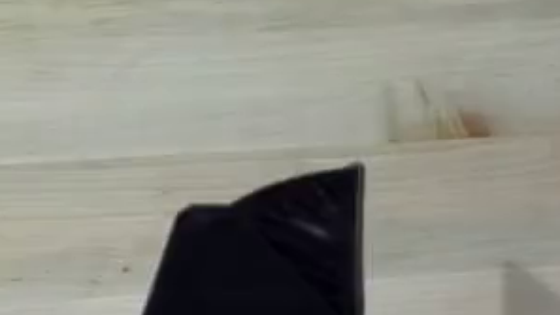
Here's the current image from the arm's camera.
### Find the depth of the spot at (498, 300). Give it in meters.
0.441 m.

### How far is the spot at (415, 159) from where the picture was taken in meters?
0.471 m.

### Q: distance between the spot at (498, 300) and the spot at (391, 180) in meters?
0.107 m.

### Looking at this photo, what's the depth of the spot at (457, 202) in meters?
0.461 m.

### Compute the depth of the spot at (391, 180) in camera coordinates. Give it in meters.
0.468 m.

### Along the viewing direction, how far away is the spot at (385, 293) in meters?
0.448 m.

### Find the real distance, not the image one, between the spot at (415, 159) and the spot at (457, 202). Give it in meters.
0.041 m.

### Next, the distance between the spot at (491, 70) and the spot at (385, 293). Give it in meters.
0.178 m.

